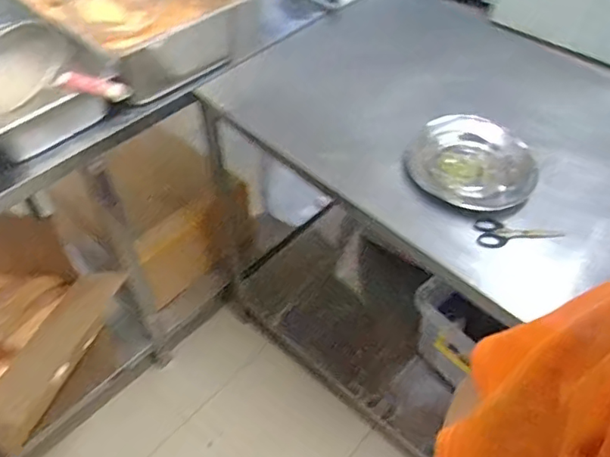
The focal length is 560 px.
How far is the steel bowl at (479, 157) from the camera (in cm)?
101.8
